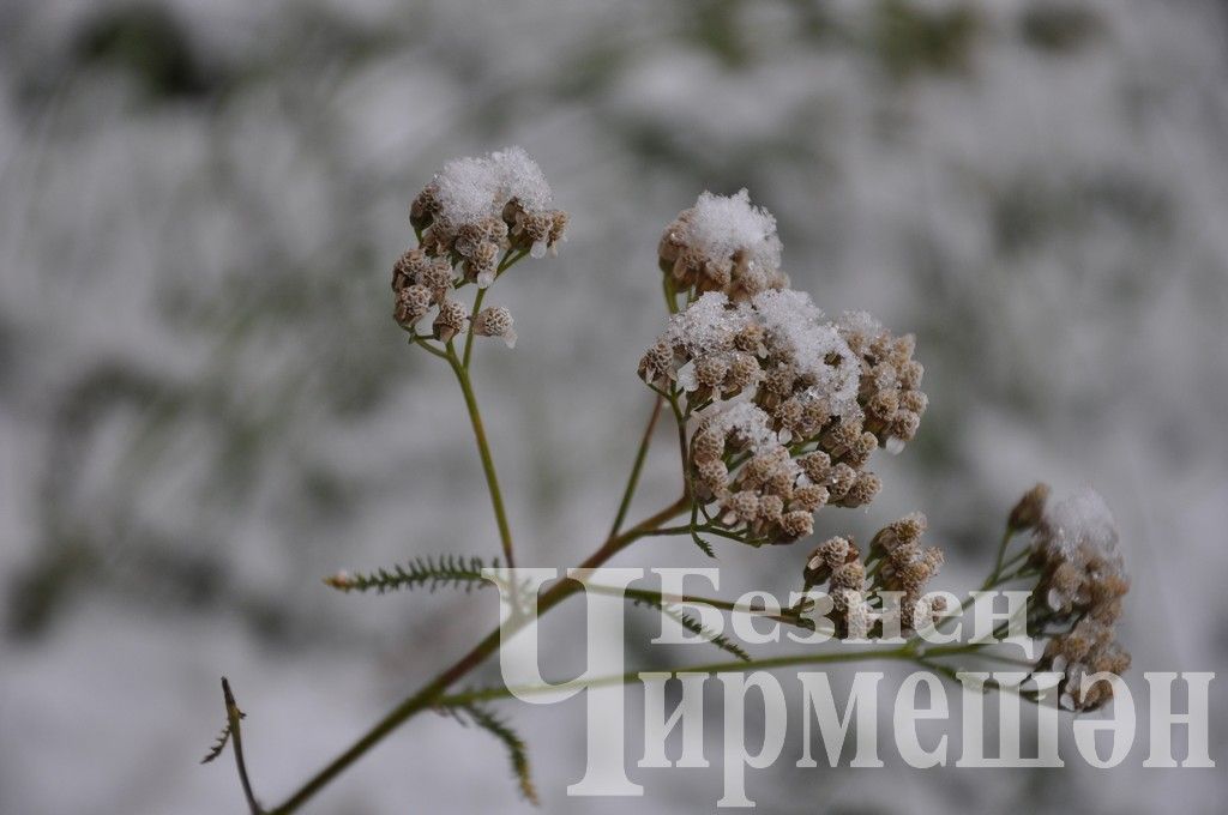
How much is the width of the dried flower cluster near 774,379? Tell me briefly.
Looks like 0.02 m.
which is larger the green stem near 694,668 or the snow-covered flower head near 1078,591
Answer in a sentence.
The green stem is bigger.
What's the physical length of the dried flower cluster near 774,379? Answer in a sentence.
That's around 0.03 m.
